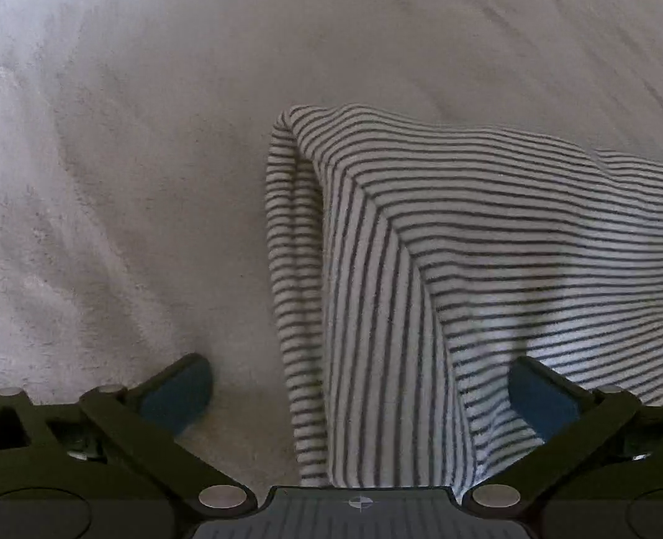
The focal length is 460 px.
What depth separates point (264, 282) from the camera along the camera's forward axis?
13.1cm

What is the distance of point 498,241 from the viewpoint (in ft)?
0.442

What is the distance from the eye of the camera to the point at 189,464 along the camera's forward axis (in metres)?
0.070

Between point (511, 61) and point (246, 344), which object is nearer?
point (246, 344)

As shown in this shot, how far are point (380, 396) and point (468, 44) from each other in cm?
16.3

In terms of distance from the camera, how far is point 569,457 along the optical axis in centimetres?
6.6

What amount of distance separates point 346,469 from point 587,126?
0.192m

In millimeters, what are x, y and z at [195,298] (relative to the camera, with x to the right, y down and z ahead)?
(-37, 8, 124)

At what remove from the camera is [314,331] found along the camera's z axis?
0.125 metres

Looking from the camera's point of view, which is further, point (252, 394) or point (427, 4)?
point (427, 4)

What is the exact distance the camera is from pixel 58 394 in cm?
10.4

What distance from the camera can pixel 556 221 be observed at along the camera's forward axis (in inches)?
5.61

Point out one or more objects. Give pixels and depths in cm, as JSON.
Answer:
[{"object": "pale bed sheet", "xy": [108, 118], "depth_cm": 13.3}]

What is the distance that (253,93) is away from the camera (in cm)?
15.1

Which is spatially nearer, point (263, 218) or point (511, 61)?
point (263, 218)

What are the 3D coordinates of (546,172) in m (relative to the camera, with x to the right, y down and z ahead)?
(0.074, -0.034, 0.148)

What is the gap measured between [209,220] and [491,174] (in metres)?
0.089

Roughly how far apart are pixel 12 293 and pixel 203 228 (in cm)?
6.0
